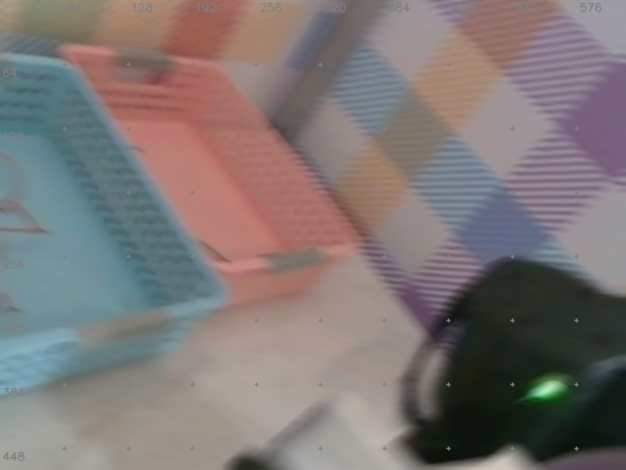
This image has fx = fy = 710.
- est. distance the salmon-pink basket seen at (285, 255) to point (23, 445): 27.8 centimetres
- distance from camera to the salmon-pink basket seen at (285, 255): 64.0 centimetres
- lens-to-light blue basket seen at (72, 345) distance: 44.7 centimetres
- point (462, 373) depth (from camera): 25.4 centimetres
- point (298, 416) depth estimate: 62.1 centimetres
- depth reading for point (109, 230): 63.6 centimetres
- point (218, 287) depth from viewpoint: 55.6 centimetres
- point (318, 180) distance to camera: 102.3 centimetres
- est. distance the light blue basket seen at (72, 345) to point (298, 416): 24.2 centimetres
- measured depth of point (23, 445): 45.8 centimetres
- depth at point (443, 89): 89.2 centimetres
